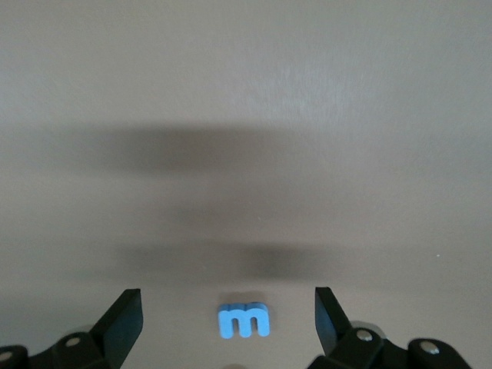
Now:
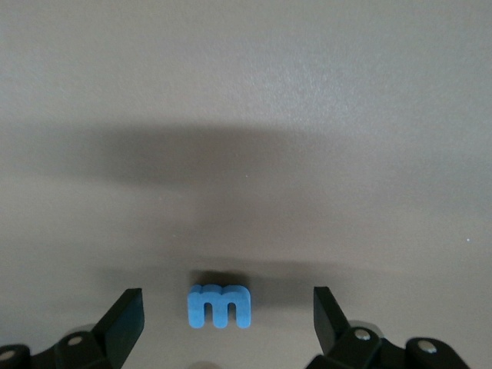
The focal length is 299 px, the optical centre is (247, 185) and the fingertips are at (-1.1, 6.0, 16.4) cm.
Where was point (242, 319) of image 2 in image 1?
[262, 329]
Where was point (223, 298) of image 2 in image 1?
[247, 313]
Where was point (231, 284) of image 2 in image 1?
[252, 301]
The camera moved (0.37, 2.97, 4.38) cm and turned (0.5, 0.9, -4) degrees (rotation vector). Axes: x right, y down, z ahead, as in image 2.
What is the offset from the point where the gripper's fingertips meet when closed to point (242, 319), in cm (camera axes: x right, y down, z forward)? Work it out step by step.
Match in image 1: (262, 329)
Lens distortion: small
Corrected for the turn = (262, 329) rotated by (-0.5, -0.9, 4) degrees = (247, 333)
Shift in y = 333 − 319 = 14 px
Pixels from centre = 333 − 185 = 148 px
Depth = (focal length × move down − pixels from centre × move ahead) ÷ shift = (299 × 2.97 − 148 × 4.38) ÷ 14 = (888.03 − 648.24) ÷ 14 = 239.79 ÷ 14 = 17.1 cm
Right of the camera = (x − centre x) × depth ÷ focal length = (242 − 247) × 17.1 ÷ 299 = -0.3 cm
Down from the camera = (y − centre y) × depth ÷ focal length = (319 − 185) × 17.1 ÷ 299 = 7.7 cm
From the fingertips = (right, down, depth) − fingertips = (-0.3, 7.7, 17.1) − (-1.1, 6.0, 16.4) = (0.8, 1.7, 0.7) cm
Between the fingers? no
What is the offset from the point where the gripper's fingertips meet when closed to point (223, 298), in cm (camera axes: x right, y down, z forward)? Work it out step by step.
Match in image 1: (247, 313)
Lens distortion: small
Corrected for the turn = (247, 313) rotated by (-0.5, -0.9, 4) degrees = (233, 316)
Shift in y = 316 − 298 = 18 px
Pixels from centre = 316 − 185 = 131 px
Depth = (focal length × move down − pixels from centre × move ahead) ÷ shift = (299 × 2.97 − 131 × 4.38) ÷ 18 = (888.03 − 573.78) ÷ 18 = 314.25 ÷ 18 = 17.5 cm
Right of the camera = (x − centre x) × depth ÷ focal length = (223 − 247) × 17.5 ÷ 299 = -1.4 cm
Down from the camera = (y − centre y) × depth ÷ focal length = (298 − 185) × 17.5 ÷ 299 = 6.6 cm
From the fingertips = (right, down, depth) − fingertips = (-1.4, 6.6, 17.5) − (-1.1, 6.0, 16.4) = (-0.3, 0.6, 1.1) cm
Between the fingers? maybe
